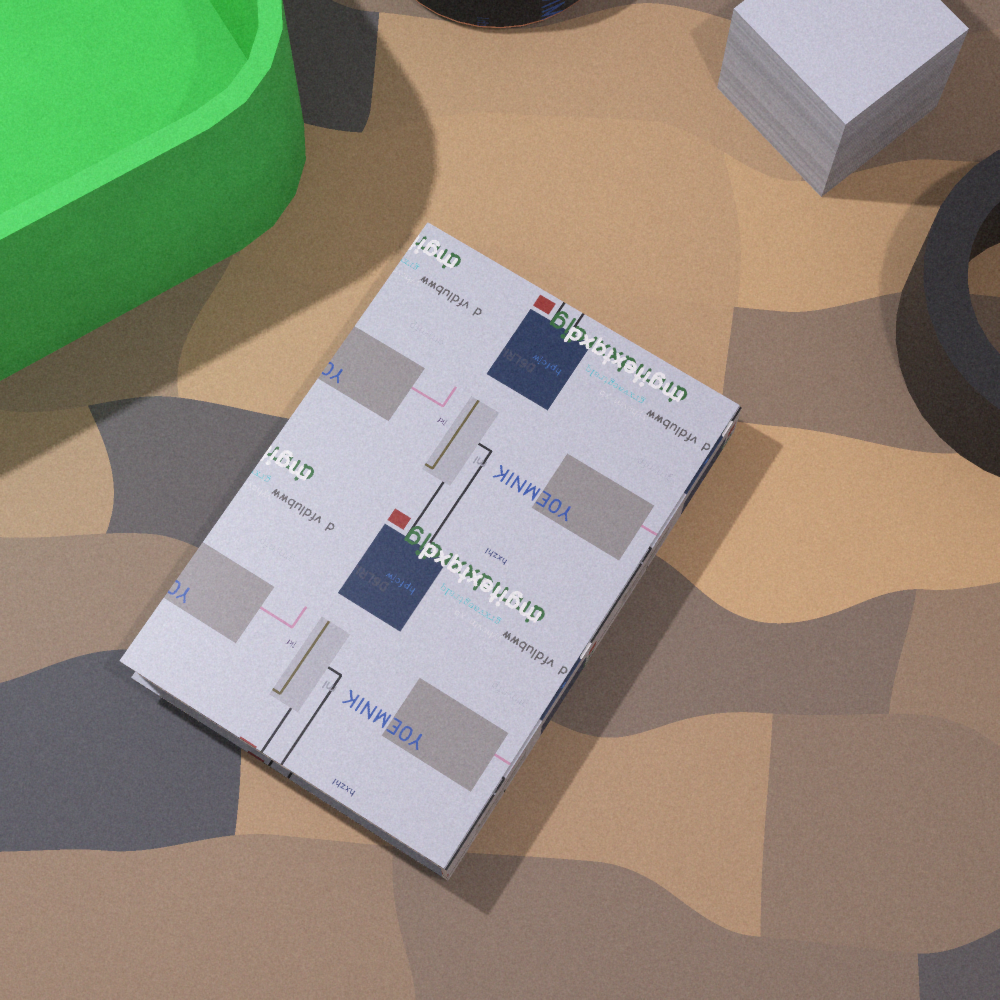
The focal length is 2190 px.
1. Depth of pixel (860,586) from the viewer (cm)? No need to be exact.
About 69 cm.
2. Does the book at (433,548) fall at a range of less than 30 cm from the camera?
No
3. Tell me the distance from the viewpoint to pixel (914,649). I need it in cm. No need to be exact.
About 69 cm from the camera.
